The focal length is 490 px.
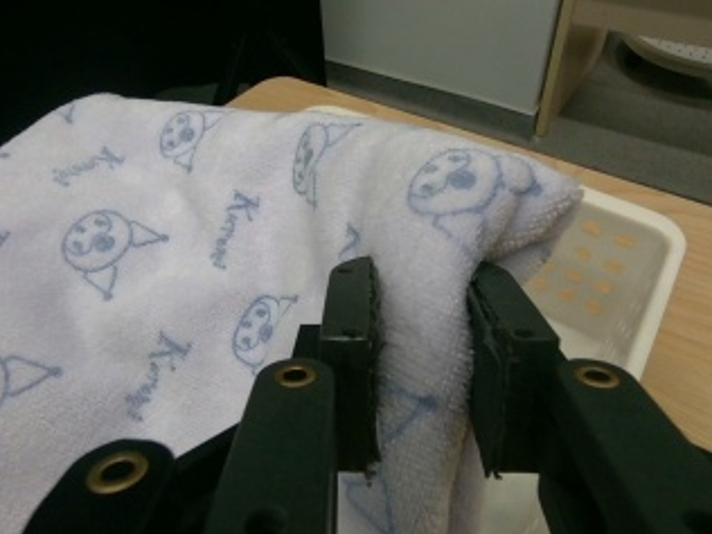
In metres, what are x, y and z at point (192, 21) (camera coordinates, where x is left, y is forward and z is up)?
(0.347, 1.053, 0.524)

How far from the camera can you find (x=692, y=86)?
58.37 inches

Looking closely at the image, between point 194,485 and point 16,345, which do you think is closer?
point 194,485

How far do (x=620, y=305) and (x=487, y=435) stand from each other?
19.4 cm

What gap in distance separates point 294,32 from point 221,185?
118.2cm

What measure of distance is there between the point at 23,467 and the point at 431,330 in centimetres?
9.2

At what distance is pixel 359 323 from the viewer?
0.076 meters

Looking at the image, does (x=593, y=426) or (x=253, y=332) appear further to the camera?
(x=253, y=332)

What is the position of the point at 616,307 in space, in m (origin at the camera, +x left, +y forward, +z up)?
(-0.130, 0.239, -0.020)

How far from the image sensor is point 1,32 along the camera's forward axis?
2.642 ft

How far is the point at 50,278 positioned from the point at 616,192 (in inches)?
13.70

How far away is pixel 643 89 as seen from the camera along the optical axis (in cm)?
148.9

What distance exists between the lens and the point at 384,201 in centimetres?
10.3

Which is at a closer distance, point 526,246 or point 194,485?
point 194,485

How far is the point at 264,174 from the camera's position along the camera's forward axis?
0.147 metres

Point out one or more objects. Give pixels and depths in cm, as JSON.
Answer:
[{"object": "smooth white plastic basket", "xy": [618, 278], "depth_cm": 23.0}]

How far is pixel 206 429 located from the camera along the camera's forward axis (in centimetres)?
10.3

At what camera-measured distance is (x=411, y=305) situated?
89mm
